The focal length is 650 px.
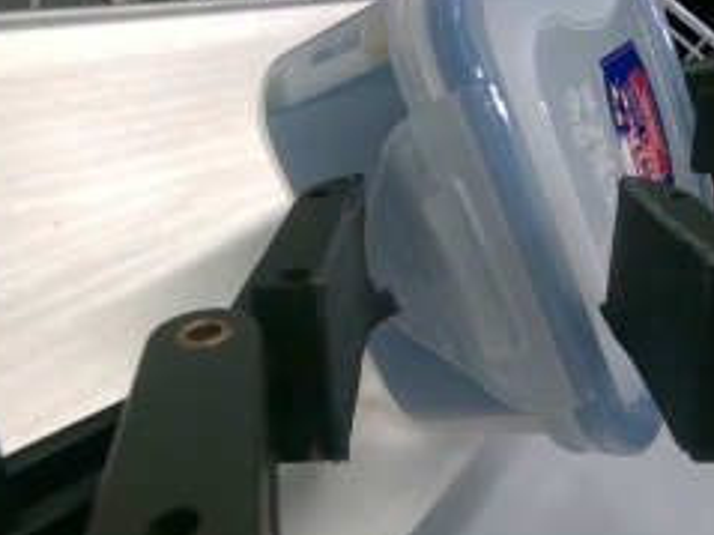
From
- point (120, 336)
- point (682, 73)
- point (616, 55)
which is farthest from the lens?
point (120, 336)

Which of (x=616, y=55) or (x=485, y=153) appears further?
(x=616, y=55)

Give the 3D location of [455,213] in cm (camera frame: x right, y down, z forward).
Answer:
(1.9, -1.0, 12.2)

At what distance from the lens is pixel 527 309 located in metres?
0.122

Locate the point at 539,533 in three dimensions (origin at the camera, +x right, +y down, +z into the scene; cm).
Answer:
(10.8, 15.7, 37.6)

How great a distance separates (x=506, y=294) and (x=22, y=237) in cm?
31.1

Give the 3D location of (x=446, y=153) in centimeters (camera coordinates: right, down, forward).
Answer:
(1.7, -2.1, 11.7)

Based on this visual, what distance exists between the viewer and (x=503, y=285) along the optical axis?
0.123 metres

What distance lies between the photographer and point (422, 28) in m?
0.111

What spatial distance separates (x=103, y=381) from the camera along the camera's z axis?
31.9cm

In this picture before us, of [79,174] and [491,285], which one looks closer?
[491,285]

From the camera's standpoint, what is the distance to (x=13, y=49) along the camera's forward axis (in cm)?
43.0

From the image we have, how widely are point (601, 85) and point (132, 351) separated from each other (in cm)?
26.2

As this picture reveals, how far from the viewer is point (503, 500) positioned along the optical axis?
0.381 metres

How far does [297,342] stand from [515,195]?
0.169ft

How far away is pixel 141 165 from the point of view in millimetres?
419

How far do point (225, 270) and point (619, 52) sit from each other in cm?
27.6

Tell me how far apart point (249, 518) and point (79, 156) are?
0.392m

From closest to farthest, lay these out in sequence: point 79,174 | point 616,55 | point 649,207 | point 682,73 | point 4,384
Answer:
point 649,207
point 616,55
point 682,73
point 4,384
point 79,174

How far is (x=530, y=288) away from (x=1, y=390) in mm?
265

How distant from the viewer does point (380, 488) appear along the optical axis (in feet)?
1.109

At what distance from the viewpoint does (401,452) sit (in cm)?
35.7

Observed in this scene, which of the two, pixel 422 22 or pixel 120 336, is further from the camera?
pixel 120 336
